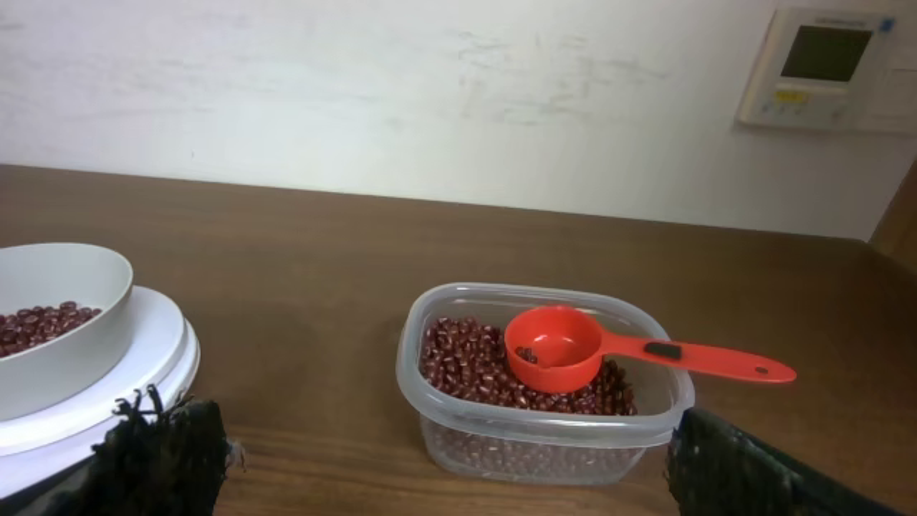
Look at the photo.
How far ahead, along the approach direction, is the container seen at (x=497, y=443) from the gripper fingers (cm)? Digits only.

10.7

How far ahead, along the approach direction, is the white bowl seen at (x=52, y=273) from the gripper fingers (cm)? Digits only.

19.5

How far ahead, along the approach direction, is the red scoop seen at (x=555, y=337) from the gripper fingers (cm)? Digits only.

18.1

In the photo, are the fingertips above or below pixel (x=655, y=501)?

above

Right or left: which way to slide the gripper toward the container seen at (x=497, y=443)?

right

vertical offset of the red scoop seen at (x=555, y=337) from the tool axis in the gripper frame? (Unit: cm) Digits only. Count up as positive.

-10.1

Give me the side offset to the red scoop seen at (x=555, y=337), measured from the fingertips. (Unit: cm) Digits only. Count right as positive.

+6.4

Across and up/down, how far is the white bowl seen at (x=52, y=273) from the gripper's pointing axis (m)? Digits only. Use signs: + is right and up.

[-0.264, -0.063]

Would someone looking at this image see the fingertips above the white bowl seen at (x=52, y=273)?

no

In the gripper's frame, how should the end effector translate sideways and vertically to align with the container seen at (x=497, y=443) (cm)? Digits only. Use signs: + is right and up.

[+2.2, -11.7]

